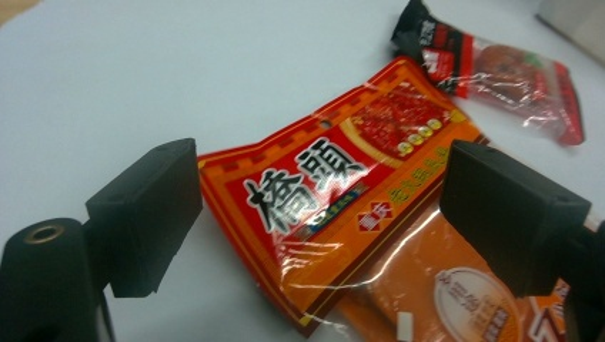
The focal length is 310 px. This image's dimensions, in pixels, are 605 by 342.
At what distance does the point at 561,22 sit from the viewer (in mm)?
332

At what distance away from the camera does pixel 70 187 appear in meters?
0.144

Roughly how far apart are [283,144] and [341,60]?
0.350 ft

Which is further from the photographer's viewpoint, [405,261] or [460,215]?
[405,261]

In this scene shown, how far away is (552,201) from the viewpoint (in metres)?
0.066

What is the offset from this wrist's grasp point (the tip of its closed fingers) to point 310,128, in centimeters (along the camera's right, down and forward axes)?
(0.0, -2.1, 7.9)

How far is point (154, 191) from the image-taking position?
74mm

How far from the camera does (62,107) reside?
17.0 centimetres

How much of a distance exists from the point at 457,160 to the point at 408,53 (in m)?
0.169

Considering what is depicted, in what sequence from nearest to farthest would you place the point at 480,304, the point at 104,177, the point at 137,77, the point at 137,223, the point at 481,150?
the point at 137,223, the point at 481,150, the point at 480,304, the point at 104,177, the point at 137,77

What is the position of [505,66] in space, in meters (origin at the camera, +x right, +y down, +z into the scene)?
(0.160, -0.083, 0.241)

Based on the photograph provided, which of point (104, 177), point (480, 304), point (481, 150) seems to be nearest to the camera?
point (481, 150)

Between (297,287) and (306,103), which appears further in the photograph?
(306,103)

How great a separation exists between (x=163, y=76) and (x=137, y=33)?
0.166 feet

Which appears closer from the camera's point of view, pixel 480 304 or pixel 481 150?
pixel 481 150

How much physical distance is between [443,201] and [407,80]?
0.489 ft

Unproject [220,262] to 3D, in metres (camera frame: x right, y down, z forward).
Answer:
(-0.036, 0.040, 0.136)

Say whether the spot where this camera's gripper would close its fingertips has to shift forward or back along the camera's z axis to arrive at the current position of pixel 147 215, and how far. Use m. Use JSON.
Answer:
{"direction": "back", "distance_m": 0.036}

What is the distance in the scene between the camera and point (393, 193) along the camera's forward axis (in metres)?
0.160

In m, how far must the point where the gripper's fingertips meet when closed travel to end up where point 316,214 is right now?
0.049

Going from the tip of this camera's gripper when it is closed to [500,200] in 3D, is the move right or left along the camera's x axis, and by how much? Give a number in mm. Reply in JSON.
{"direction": "right", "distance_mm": 45}

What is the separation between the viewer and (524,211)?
2.80 inches

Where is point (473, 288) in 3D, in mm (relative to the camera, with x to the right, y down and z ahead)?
(72, 50, 130)

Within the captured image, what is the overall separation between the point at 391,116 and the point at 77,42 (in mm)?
212

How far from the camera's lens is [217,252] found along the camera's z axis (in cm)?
13.8

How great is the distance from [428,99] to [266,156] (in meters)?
0.129

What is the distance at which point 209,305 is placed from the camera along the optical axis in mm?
124
